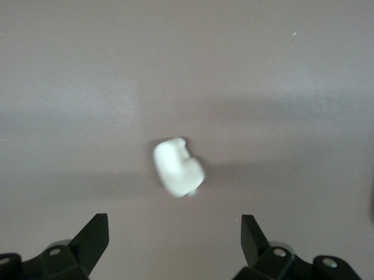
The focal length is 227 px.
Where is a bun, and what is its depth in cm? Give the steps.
Pixel: (178, 166)
Opposite edges: (165, 141), (190, 192)
Apparent size = sqrt((190 - 165)^2 + (192 - 141)^2) = 57 px
Physical size: about 7.2 cm
Distance = focal length * physical size / apparent size = 227 * 7.2 / 57 = 28.7 cm
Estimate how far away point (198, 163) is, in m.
0.285
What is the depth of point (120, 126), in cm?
27.6
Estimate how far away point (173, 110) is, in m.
0.275
